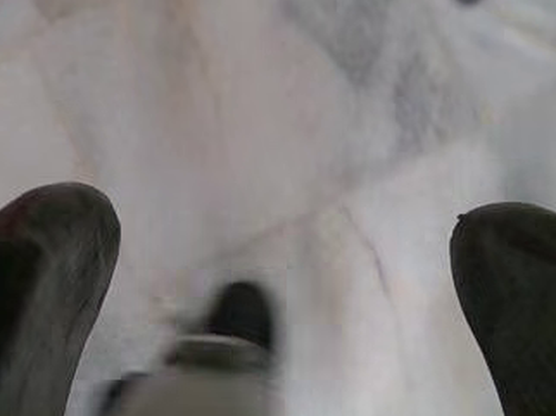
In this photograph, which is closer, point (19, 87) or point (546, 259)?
point (546, 259)

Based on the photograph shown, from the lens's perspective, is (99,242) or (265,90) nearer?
(99,242)

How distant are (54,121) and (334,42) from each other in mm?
276

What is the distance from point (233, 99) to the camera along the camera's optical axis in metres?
0.651

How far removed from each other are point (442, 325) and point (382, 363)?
6.6 centimetres

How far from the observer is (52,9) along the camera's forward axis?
25.38 inches

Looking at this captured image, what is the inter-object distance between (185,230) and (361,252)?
0.166 m

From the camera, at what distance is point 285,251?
655 mm

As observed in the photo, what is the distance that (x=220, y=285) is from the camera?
2.141ft

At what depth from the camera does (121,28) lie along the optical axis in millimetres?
647

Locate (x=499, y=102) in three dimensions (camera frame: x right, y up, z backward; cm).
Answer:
(20.6, 9.9, -65.9)

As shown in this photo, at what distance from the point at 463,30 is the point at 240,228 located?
11.02 inches

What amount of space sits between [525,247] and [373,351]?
0.589 m

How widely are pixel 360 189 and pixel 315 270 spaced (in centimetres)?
8.7

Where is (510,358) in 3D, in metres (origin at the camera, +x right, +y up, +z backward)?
(0.028, -0.018, -0.088)

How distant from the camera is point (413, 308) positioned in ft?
2.161

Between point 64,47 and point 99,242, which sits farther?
point 64,47

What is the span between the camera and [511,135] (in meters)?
0.659

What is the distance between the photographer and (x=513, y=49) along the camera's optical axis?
65.8cm

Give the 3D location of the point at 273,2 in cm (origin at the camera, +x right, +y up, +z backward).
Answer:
(-0.5, 19.6, -65.1)

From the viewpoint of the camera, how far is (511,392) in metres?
0.087
